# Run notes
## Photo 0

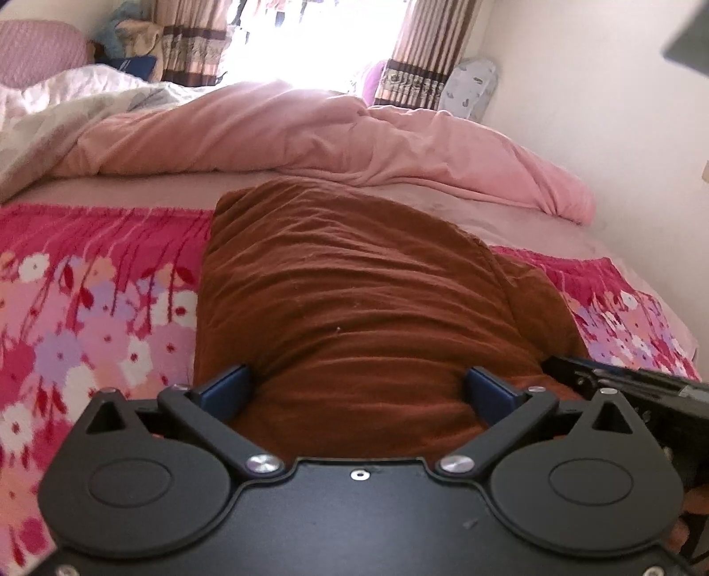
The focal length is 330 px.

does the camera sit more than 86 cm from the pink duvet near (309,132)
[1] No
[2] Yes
1
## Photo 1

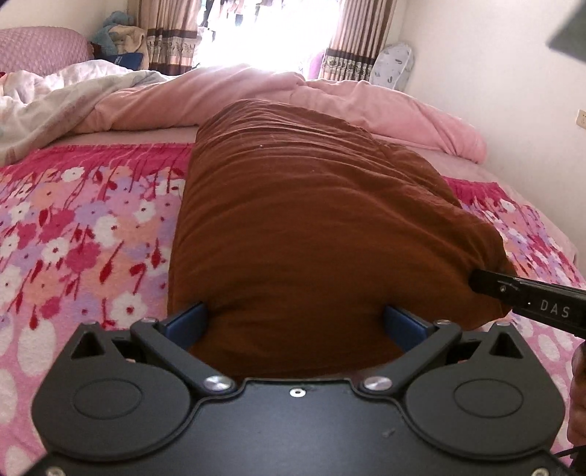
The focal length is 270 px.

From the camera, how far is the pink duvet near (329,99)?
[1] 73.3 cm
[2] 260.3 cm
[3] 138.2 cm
1
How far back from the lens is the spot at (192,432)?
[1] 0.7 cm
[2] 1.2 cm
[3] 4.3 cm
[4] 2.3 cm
3
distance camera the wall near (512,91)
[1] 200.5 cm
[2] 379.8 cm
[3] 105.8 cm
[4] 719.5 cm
3
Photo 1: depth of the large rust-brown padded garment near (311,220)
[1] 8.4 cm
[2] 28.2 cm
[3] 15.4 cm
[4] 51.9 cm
3
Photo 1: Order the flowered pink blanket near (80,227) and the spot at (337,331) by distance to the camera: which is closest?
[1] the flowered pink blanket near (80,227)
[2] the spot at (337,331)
2
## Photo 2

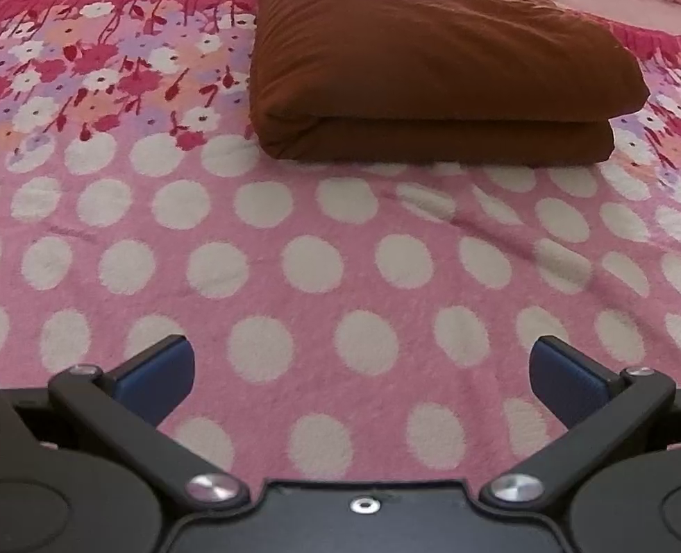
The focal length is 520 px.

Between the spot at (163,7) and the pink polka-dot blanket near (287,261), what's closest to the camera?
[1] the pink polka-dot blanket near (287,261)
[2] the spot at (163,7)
1
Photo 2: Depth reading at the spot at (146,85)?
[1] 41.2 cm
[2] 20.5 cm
1
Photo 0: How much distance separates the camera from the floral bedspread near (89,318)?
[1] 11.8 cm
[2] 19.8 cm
2
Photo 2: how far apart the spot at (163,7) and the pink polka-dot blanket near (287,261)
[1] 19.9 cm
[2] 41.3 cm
2
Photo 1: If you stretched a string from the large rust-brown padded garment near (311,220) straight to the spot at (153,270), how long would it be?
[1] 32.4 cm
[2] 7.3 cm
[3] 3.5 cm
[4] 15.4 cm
4
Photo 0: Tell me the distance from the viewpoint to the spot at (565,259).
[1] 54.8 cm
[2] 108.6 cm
1
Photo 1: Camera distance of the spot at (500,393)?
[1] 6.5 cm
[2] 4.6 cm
2
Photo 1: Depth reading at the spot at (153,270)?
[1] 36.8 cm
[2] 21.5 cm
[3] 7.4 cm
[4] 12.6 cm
2
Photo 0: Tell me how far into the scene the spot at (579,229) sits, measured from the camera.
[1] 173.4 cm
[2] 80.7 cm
2
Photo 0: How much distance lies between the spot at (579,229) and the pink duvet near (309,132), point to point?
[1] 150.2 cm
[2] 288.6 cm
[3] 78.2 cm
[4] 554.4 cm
3
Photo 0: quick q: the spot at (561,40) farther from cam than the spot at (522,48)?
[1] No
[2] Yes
1
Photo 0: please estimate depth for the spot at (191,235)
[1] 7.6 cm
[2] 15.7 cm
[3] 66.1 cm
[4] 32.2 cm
4
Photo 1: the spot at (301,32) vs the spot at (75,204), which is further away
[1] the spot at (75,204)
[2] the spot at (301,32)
2
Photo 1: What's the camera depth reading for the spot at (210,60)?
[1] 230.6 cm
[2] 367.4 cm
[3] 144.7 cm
1
